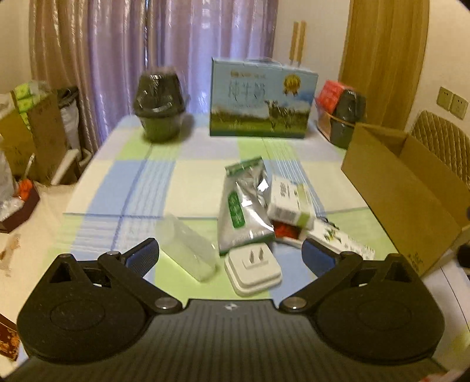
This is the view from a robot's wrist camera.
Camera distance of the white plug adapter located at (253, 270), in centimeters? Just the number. 25.6
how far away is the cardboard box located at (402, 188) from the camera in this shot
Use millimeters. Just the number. 304
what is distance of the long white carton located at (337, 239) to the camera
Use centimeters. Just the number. 30.5
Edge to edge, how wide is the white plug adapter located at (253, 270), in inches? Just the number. 2.6
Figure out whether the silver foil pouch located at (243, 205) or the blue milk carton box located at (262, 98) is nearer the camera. silver foil pouch
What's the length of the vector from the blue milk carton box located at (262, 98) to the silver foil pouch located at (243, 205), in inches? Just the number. 12.9
